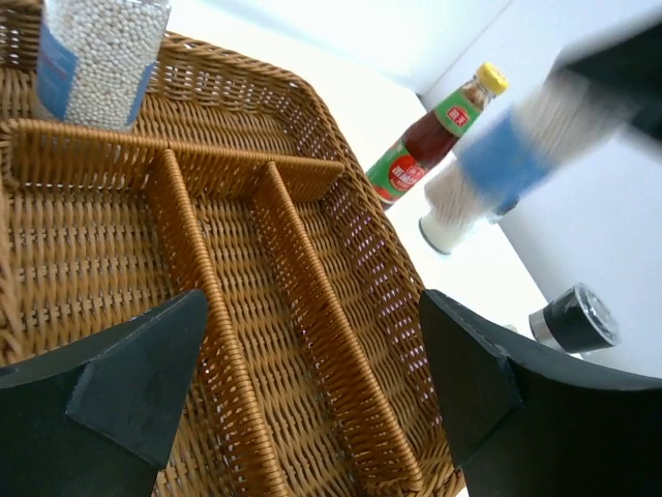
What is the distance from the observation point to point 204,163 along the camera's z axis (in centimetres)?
29.5

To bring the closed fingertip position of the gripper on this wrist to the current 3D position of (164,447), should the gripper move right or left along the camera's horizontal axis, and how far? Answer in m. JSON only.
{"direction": "left", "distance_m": 0.040}

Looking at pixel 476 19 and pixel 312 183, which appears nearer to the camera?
pixel 312 183

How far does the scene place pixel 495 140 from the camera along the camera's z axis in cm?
28.5

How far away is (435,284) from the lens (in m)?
0.477

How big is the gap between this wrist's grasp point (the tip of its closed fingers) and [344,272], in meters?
0.228

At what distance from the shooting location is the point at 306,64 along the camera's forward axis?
23.35 inches

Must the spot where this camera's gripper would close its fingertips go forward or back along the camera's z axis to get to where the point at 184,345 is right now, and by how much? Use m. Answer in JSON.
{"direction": "back", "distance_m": 0.020}

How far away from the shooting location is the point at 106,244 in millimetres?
260

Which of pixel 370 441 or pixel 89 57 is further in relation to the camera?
pixel 370 441

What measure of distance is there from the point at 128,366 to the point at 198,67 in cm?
33.4

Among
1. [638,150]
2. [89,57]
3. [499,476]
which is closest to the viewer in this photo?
[499,476]

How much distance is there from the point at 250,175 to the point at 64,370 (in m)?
0.266

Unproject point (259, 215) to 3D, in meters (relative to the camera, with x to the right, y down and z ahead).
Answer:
(-0.054, -0.032, 0.339)

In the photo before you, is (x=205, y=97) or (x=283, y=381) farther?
(x=205, y=97)

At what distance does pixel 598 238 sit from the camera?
0.637 meters

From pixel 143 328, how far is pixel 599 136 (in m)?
0.293

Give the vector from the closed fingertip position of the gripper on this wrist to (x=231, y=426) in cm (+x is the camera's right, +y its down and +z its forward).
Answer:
(-4.6, 7.8, 7.2)

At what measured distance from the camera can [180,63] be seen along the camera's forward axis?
347 millimetres

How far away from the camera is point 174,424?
0.396 ft

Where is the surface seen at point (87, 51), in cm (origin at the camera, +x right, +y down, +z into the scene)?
(-12.7, -10.9, 21.4)

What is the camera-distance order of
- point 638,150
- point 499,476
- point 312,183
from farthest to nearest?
point 638,150 → point 312,183 → point 499,476

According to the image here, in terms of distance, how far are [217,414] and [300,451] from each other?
65 mm

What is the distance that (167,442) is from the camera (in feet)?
0.379

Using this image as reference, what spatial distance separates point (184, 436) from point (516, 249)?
67.4cm

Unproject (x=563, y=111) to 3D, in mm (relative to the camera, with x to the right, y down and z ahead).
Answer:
(154, -92, 257)
